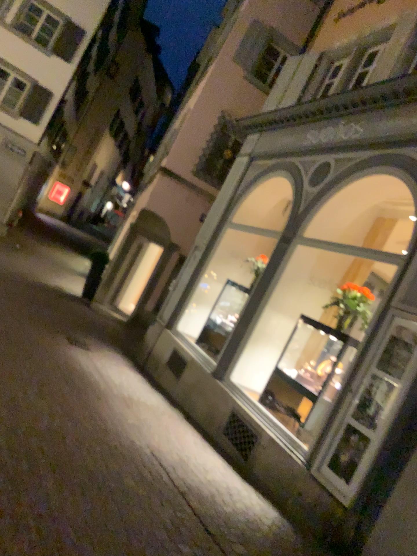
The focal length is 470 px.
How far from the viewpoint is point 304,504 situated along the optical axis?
3877 mm

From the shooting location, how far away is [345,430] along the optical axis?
3.96 meters

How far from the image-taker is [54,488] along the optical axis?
2701 mm

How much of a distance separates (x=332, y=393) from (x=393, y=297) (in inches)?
44.7

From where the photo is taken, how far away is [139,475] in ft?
11.4

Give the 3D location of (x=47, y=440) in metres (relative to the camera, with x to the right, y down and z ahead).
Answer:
(-1.14, 1.20, 3.33)

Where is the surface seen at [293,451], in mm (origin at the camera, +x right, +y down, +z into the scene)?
(794, 1674, 4355)

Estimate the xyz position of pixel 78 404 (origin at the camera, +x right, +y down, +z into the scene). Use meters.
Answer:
(-1.24, 1.26, 4.47)

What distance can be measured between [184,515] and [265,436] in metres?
1.72

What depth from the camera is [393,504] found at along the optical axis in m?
3.42

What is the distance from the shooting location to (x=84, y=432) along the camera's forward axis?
3.82 metres

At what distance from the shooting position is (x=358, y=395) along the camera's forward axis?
3965 mm

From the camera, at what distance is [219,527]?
3.20m

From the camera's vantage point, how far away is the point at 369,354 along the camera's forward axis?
4.06m
